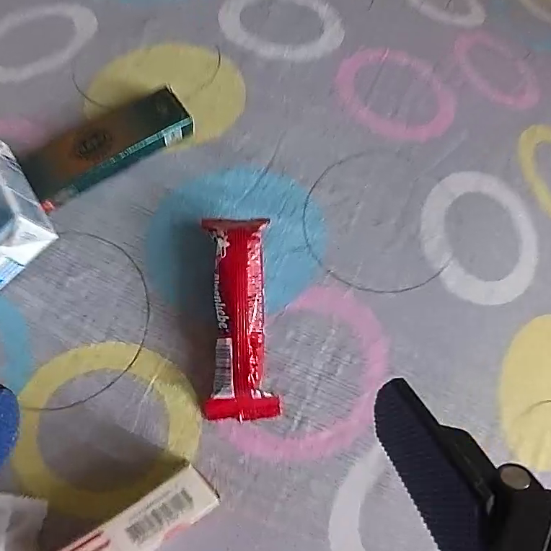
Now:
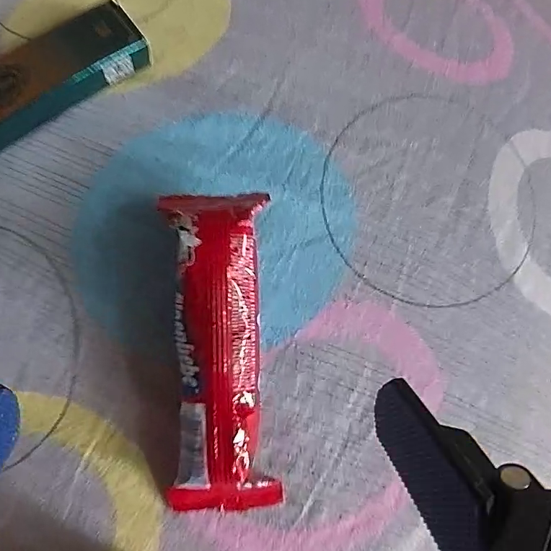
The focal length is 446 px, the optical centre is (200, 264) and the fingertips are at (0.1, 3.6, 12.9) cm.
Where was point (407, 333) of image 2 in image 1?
[360, 308]
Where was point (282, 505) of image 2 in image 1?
[280, 418]
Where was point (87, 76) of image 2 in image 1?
[154, 140]
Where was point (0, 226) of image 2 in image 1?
[94, 235]
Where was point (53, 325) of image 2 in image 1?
[132, 298]
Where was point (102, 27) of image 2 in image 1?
[162, 107]
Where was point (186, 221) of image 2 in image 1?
[221, 233]
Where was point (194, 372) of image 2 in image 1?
[225, 320]
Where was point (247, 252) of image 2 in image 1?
[256, 252]
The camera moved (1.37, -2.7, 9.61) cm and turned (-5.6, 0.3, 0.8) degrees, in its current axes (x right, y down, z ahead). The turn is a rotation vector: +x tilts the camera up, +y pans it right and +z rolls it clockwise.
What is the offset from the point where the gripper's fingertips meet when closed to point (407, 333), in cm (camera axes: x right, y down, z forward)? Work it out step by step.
Match in image 1: (360, 308)
Lens distortion: large, but it has little effect on this depth
With the camera's turn undone = (360, 308) rotated by (5.6, -0.3, -0.8) degrees = (357, 262)
Disparity in y = 262 - 333 = -71 px
Pixels from centre = 262 - 264 = -2 px
Depth = (focal length * move down - pixels from centre * move ahead) / disparity = (446 * (-2.7) - (-2) * 9.61) / (-71) = (-1204.2 - (-19.22)) / (-71) = -1184.98 / (-71) = 16.7 cm
Right of the camera: about 8.5 cm
Down from the camera: about 2.8 cm
Offset = (right, down, depth) - fingertips = (8.5, 2.8, 16.7) - (0.1, 3.6, 12.9) = (8.4, -0.8, 3.8) cm
Between the fingers? no
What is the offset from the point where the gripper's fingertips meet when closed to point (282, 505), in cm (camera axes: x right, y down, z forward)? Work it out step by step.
Match in image 1: (280, 418)
Lens distortion: too large to triangulate
Depth by eye: about 14.2 cm
Right of the camera: about 2.9 cm
Down from the camera: about 8.7 cm
Offset = (right, down, depth) - fingertips = (2.9, 8.7, 14.2) - (0.1, 3.6, 12.9) = (2.8, 5.1, 1.3) cm
Between the fingers? no
